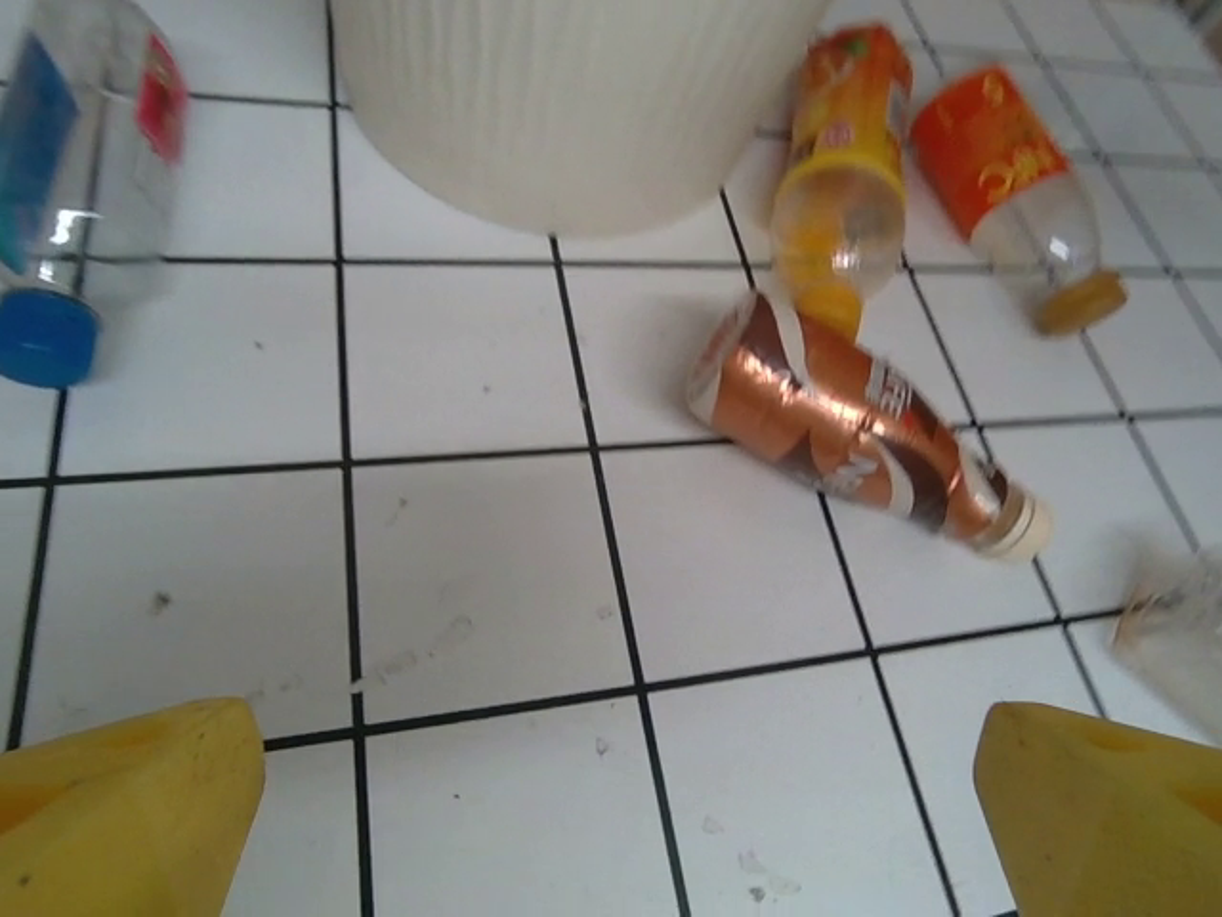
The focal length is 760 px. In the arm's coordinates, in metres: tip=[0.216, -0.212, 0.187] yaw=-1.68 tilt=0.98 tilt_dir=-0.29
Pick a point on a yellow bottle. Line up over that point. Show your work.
Yellow bottle: pixel (837, 214)
Going straight down, the gripper lands at: (471, 818)
Offset right in the image ≈ 0.143 m
Offset up in the image ≈ 0.260 m
Image right, in the arm's axes = (cos(yaw), sin(yaw)) = (cos(-1.68), sin(-1.68)) = (-0.109, -0.994)
Image up, in the arm's axes = (-sin(yaw), cos(yaw)) = (0.994, -0.109)
Move = offset right × image right + offset up × image up = 0.143 × (-0.109, -0.994) + 0.260 × (0.994, -0.109) = (0.243, -0.170) m
New position = tip + move = (0.216, -0.212) + (0.243, -0.170) = (0.459, -0.382) m
Distance to move = √(0.243² + (-0.170)²) = 0.297 m
Already lined up (within 0.02 m)? 0.297 ≥ 0.02, so no
